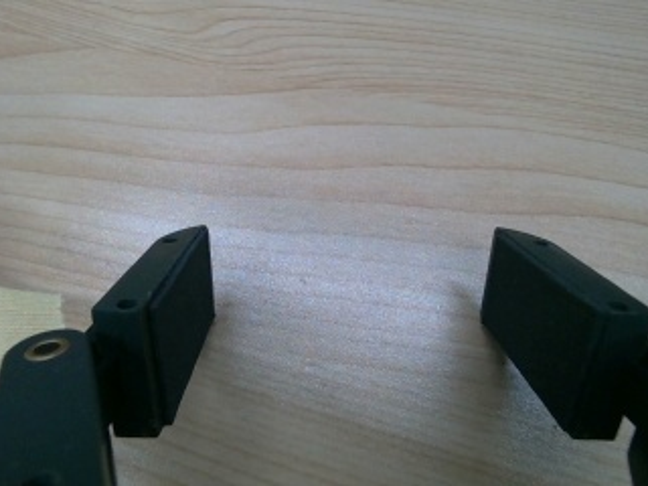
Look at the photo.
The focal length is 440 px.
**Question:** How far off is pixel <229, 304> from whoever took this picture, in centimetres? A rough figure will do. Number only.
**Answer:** 10

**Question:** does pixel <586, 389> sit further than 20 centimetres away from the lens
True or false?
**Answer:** False.

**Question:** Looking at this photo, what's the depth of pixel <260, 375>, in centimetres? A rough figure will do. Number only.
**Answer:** 10

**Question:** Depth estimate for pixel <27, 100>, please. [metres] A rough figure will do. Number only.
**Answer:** 0.14

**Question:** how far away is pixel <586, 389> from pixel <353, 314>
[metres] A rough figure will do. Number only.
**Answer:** 0.05

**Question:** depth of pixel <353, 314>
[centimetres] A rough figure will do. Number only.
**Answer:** 10

